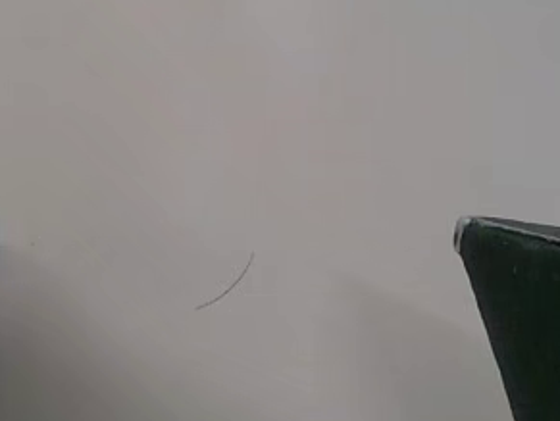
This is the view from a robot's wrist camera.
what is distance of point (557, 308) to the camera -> 8.4 cm.
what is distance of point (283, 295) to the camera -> 13.4 cm.
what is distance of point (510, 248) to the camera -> 9.4 cm.
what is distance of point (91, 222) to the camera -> 12.6 cm.
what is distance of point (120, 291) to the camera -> 12.0 cm.
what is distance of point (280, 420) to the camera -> 11.8 cm.
